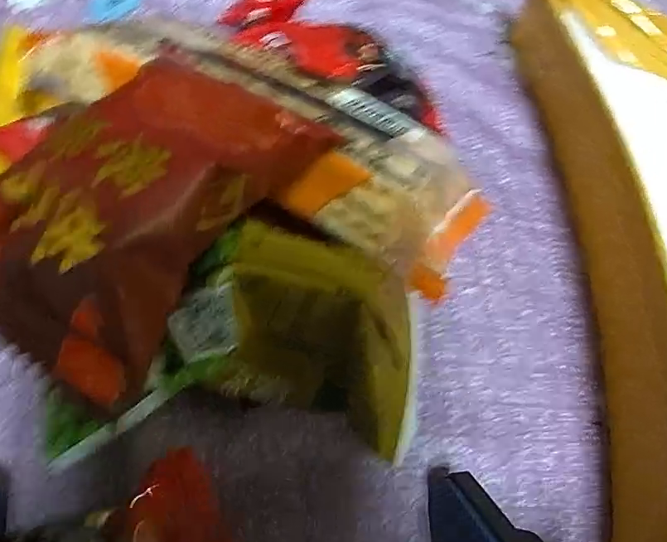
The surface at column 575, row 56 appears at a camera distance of 6.3in.
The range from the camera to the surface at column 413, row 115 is 5.8in.
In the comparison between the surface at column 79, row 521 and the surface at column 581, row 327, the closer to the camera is the surface at column 79, row 521.
